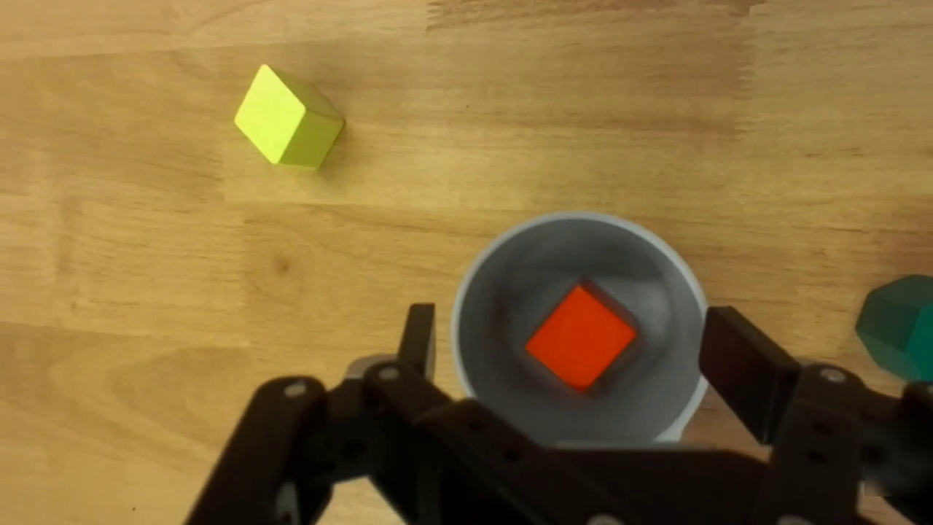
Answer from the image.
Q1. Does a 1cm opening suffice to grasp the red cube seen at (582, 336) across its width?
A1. No.

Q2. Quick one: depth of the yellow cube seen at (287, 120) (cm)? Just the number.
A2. 22.3

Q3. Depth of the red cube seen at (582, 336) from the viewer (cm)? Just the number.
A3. 19.9

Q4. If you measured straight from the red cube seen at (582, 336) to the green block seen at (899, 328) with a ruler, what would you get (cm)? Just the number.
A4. 10.4

